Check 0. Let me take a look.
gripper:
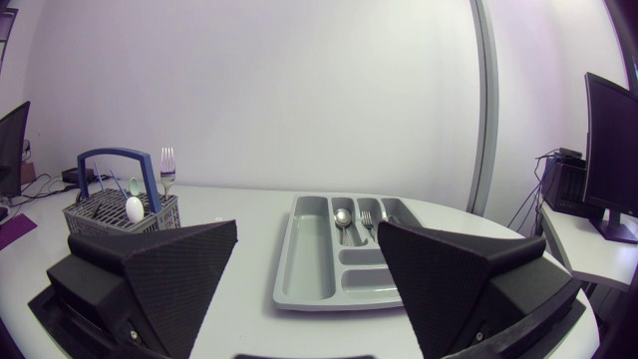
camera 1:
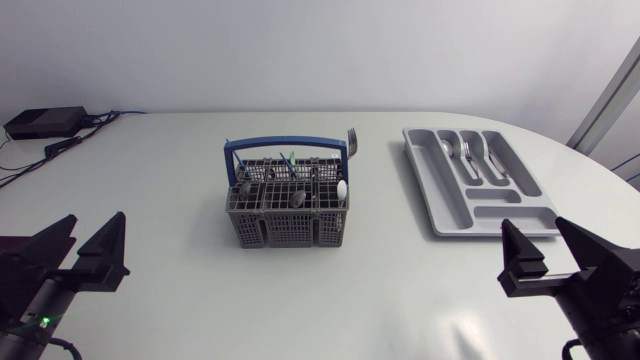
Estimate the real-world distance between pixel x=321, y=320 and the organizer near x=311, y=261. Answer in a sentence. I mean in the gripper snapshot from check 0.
In the real scene, pixel x=321, y=320 and the organizer near x=311, y=261 are separated by 14.1 centimetres, point to point.
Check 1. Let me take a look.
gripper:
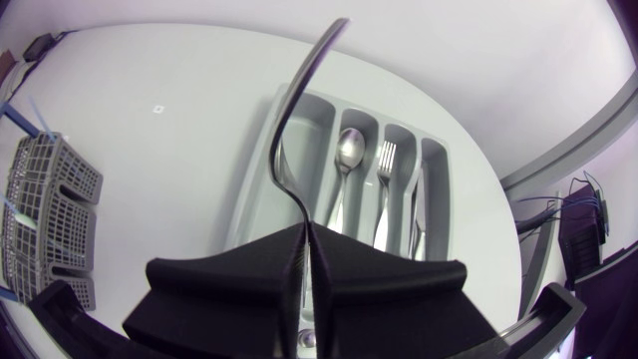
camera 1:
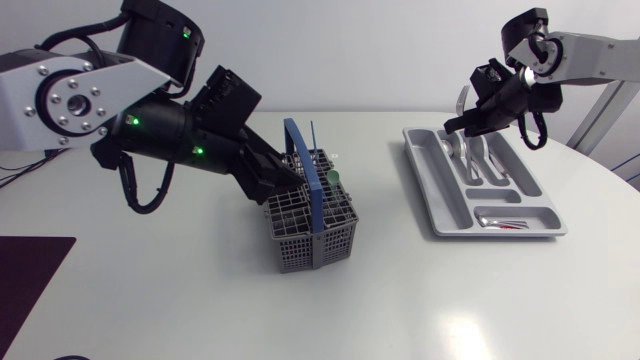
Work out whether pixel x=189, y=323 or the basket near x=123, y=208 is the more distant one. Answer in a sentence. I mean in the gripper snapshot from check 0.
Measured from the camera, the farther of pixel x=189, y=323 and the basket near x=123, y=208 is the basket near x=123, y=208.
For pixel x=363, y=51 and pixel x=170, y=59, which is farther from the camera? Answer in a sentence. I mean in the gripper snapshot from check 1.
Comparing pixel x=170, y=59 and pixel x=363, y=51, the more distant object is pixel x=363, y=51.
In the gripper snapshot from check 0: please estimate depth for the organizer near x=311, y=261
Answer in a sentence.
The depth of the organizer near x=311, y=261 is 38.8 centimetres.
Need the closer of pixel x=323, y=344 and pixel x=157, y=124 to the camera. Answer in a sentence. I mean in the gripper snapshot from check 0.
In the depth comparison of pixel x=323, y=344 and pixel x=157, y=124, the closer one is pixel x=323, y=344.
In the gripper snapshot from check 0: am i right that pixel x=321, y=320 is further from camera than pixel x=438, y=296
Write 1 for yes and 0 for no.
1
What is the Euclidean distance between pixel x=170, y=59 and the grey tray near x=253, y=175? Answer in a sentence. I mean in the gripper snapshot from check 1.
As the crow flies, pixel x=170, y=59 to the grey tray near x=253, y=175 is 33.6 centimetres.
